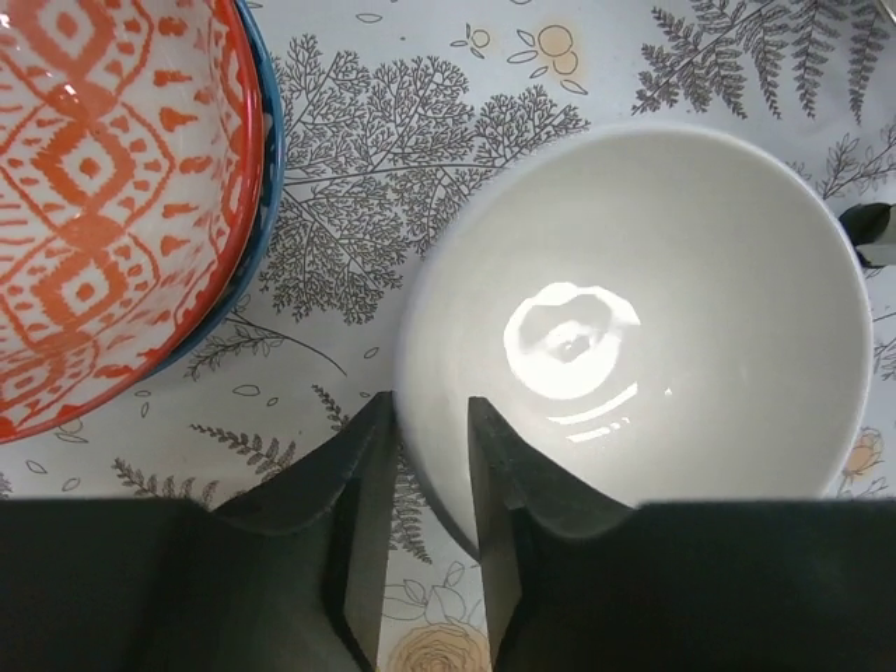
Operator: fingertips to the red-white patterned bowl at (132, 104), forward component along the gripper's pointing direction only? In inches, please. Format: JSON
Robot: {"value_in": 1.6}
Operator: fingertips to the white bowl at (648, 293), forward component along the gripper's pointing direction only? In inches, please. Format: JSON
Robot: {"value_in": 1.5}
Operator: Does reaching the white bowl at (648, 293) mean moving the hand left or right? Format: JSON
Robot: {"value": "right"}
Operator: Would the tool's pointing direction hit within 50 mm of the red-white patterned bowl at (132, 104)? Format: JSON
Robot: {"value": false}
